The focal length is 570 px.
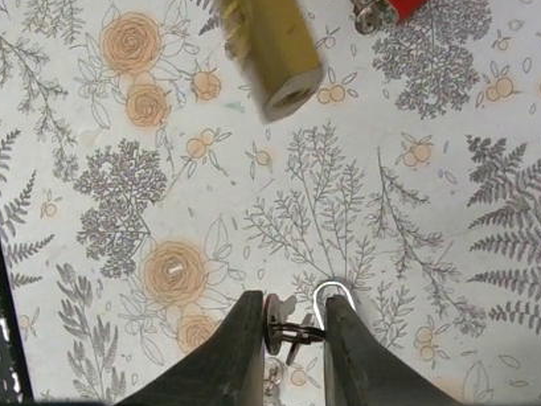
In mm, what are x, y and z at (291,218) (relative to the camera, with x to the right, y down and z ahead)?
(13, 10, 341)

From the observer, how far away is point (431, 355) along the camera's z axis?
319 millimetres

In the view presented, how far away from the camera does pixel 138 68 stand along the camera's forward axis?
36.8cm

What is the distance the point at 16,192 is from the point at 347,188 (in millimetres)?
211

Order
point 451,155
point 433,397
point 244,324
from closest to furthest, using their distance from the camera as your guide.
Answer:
point 433,397 < point 244,324 < point 451,155

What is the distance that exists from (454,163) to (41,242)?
0.259 m

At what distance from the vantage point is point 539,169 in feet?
1.046

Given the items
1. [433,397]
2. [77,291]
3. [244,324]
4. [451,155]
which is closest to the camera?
[433,397]

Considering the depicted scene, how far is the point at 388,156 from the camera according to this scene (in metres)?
0.335

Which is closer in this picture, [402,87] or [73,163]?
[402,87]

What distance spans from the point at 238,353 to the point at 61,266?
11.59 inches

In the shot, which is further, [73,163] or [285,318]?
[73,163]

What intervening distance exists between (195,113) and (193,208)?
59 millimetres

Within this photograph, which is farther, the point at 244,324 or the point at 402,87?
the point at 402,87

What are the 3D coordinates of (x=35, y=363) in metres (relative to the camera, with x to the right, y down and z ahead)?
(-0.148, 0.101, 0.362)

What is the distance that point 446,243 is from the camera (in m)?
0.324

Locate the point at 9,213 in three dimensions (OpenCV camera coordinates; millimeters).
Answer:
(-167, 7, 375)

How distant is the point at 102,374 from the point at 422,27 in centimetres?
28.6

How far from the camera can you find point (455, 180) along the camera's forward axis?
12.85 inches

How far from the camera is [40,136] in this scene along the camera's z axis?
0.376m

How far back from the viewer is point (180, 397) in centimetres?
8.0

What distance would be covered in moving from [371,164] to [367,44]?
2.84 inches

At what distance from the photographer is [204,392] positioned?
8.2 centimetres
